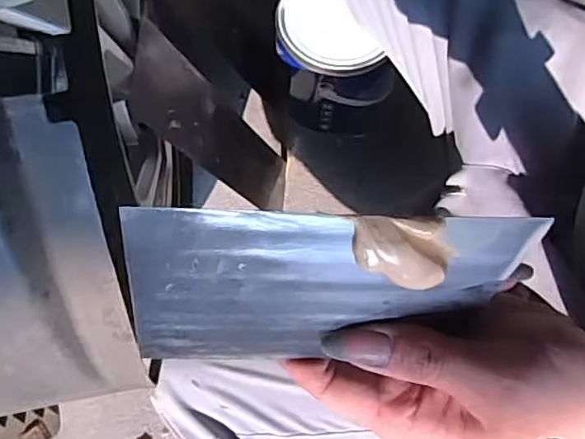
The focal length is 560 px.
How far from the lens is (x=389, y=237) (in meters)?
0.188

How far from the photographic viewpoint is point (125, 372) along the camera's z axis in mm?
368

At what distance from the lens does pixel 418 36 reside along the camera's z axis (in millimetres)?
503

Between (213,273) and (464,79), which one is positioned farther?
(464,79)

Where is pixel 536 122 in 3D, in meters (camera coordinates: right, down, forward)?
(0.196, -0.078, 0.448)

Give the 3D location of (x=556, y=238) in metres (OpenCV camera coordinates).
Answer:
(0.198, 0.014, 0.418)

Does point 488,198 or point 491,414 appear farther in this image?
point 488,198

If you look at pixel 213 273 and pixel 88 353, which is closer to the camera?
pixel 213 273

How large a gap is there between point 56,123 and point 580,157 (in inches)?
15.32

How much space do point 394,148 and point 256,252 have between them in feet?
1.966

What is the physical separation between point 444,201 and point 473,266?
270mm

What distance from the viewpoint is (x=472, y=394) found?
20.6 cm

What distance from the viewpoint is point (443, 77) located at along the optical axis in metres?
0.498

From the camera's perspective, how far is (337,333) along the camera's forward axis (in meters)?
0.222

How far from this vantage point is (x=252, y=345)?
22.6 cm

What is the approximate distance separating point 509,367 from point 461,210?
270 mm

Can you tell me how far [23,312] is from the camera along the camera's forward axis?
285 millimetres

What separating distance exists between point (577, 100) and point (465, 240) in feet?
1.018

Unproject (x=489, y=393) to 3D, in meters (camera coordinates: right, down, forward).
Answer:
(0.072, 0.063, 0.203)

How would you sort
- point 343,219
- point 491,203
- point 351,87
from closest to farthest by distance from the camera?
point 343,219 < point 491,203 < point 351,87

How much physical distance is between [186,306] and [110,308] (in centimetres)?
12.1

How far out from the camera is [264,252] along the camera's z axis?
0.647 ft

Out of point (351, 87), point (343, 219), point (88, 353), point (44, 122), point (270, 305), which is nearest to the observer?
point (343, 219)
